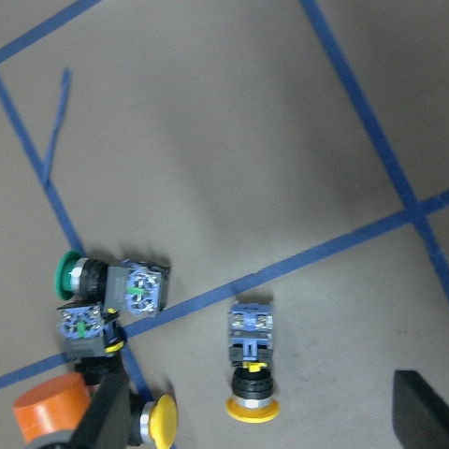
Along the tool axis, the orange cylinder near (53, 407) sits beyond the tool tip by 11 cm.
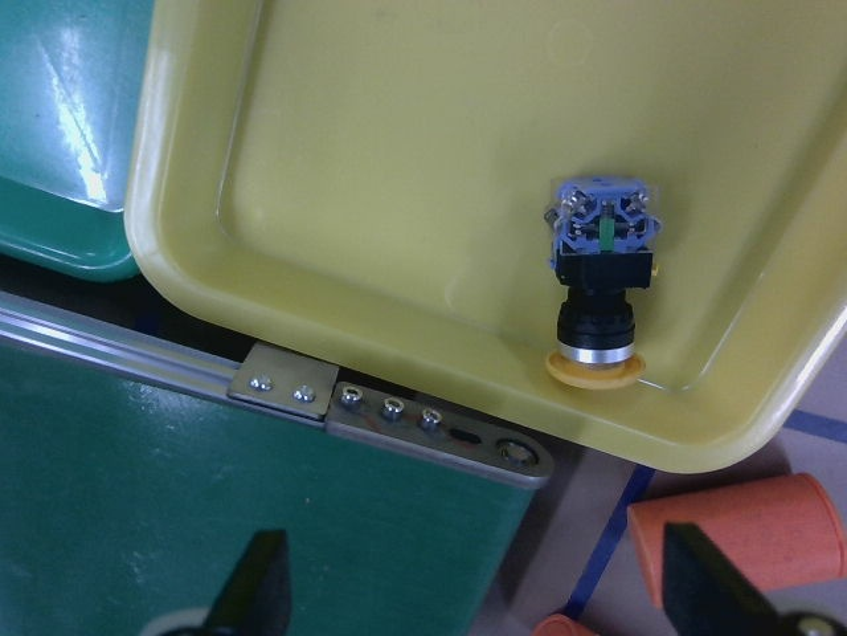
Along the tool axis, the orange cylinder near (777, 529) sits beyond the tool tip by 10 cm.
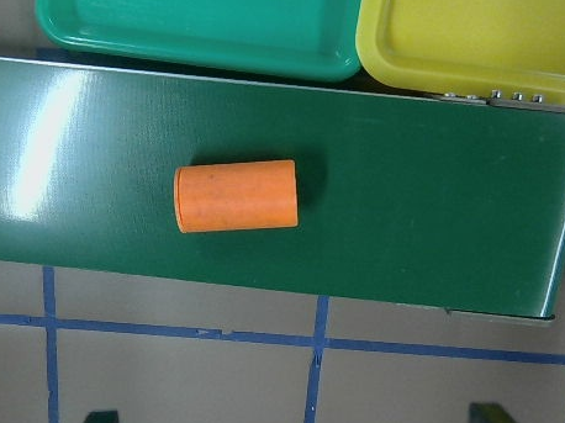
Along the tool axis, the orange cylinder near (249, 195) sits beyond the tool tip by 22 cm.
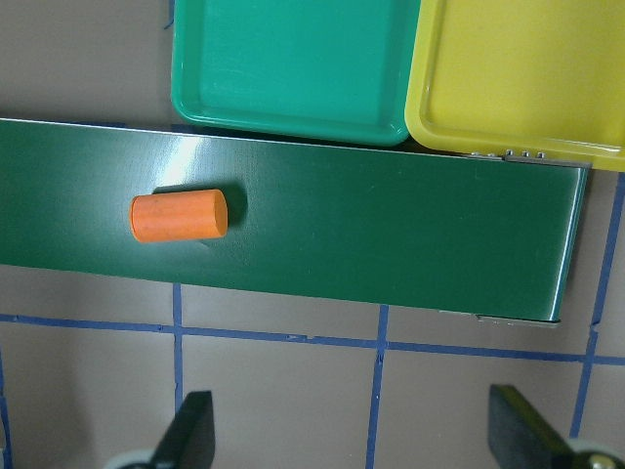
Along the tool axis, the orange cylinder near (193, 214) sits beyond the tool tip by 26 cm.
